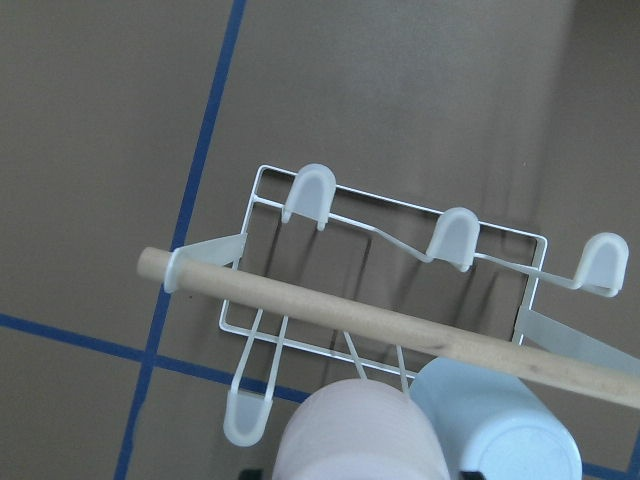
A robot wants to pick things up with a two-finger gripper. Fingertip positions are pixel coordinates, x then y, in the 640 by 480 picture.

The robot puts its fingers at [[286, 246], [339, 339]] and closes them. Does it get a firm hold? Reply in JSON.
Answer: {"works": false, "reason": "misses"}

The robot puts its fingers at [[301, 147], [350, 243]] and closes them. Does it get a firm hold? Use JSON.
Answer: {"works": true}

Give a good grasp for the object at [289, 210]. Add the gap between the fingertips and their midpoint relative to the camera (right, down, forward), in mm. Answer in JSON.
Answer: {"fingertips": [[272, 187], [352, 210]], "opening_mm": 43, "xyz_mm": [-4, -20, 238]}

